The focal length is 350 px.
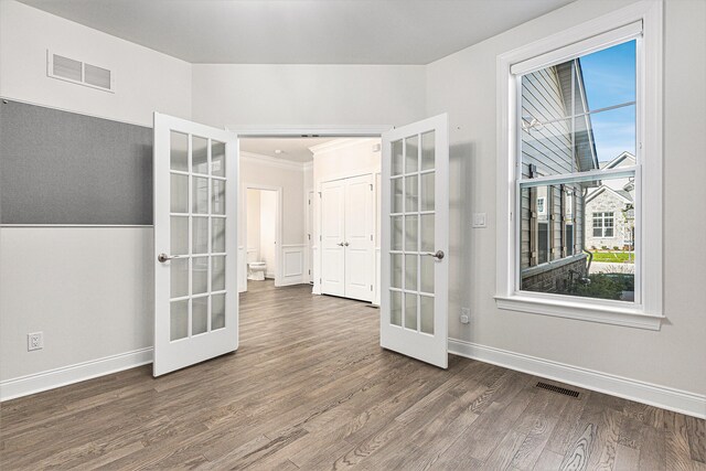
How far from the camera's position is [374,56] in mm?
3211

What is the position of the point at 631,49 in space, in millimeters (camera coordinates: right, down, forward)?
(1863, -1247, 2348)

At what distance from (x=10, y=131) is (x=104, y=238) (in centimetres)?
90

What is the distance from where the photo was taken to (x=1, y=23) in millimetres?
2338

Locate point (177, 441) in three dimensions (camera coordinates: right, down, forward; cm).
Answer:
(-92, 108, 184)

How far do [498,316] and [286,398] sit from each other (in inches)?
71.1

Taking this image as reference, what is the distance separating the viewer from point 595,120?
98.8 inches

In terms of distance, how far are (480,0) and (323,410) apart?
293cm

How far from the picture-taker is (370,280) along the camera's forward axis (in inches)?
223

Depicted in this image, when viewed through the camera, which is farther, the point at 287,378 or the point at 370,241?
the point at 370,241

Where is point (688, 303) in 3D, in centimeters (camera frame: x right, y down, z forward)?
(200, 41, 209)

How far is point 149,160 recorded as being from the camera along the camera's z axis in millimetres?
3021

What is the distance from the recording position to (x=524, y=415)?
211 cm

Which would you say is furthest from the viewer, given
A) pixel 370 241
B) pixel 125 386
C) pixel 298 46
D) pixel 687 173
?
pixel 370 241

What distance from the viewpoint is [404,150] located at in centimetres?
316

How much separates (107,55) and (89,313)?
2.03 meters

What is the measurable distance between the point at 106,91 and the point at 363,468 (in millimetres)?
3203

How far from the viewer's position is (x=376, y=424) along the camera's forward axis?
6.61 feet

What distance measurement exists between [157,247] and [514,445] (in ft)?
8.81

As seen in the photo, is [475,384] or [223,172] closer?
[475,384]

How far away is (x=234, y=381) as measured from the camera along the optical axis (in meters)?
2.60

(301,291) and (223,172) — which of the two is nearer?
(223,172)

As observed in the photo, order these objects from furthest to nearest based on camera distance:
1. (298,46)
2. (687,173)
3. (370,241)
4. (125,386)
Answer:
(370,241) > (298,46) > (125,386) > (687,173)
